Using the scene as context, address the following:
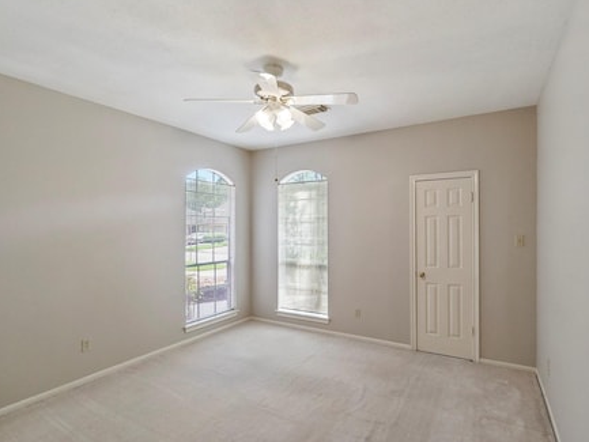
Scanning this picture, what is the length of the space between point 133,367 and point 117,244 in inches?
50.5

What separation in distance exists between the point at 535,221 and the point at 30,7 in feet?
13.4

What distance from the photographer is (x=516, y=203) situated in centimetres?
297

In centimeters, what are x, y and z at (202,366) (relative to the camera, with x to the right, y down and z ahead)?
(-93, 152, 331)

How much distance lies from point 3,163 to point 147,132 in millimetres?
1285

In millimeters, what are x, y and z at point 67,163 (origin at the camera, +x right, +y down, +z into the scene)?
(-2002, -499, 3047)

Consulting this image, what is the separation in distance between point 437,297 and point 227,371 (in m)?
2.38

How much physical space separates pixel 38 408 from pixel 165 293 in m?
1.42

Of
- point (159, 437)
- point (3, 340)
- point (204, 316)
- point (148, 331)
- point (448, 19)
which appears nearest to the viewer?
point (448, 19)

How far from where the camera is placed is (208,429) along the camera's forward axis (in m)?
2.28

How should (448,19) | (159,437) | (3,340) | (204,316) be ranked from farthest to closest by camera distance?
(204,316) > (3,340) > (159,437) > (448,19)

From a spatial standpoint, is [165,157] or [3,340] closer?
[3,340]

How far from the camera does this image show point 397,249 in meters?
3.66

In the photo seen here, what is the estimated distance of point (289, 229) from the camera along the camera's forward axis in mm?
4669

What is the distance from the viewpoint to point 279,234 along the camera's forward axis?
4.74 m

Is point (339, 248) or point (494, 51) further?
point (339, 248)

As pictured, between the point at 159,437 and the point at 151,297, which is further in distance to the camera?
the point at 151,297

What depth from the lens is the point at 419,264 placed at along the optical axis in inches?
138

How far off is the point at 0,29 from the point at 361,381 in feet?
12.0

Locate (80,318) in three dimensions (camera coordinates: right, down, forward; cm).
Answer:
(-195, 92, 309)

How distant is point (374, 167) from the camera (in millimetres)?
3856

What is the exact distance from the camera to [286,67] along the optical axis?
2.40 metres

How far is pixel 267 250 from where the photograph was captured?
481 cm
